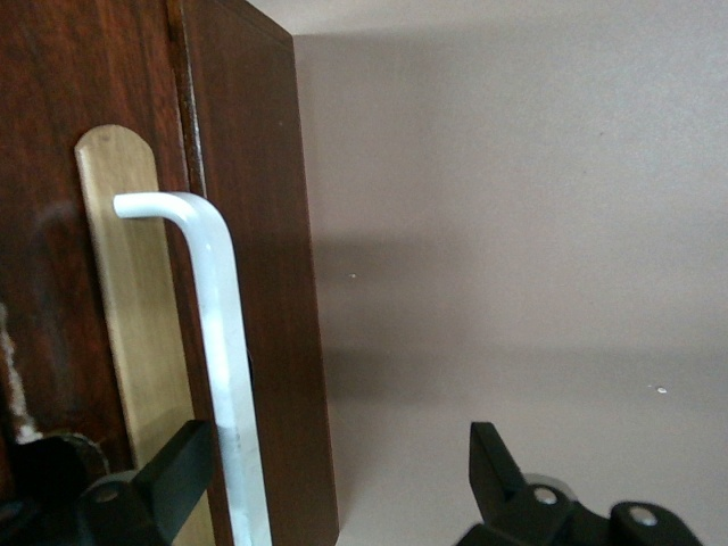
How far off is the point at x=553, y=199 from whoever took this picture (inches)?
9.5 inches
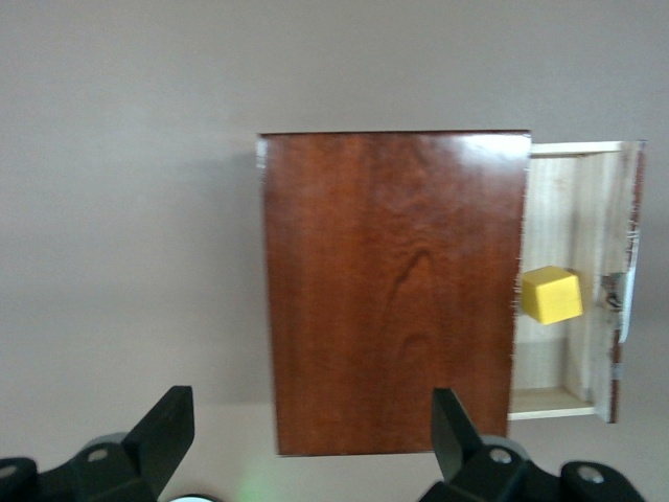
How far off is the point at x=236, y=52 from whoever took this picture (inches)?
22.0 inches
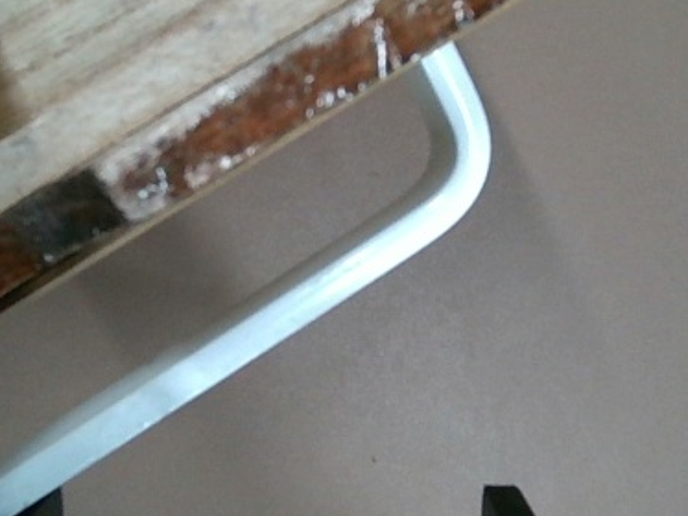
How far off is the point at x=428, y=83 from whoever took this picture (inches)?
4.9 inches
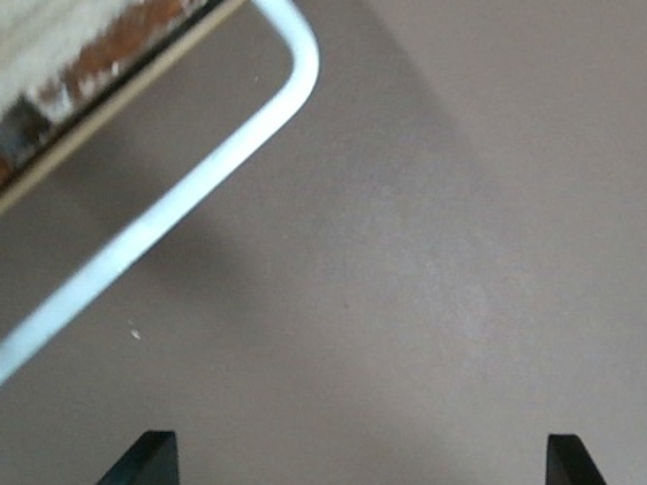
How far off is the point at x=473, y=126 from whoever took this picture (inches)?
13.2 inches
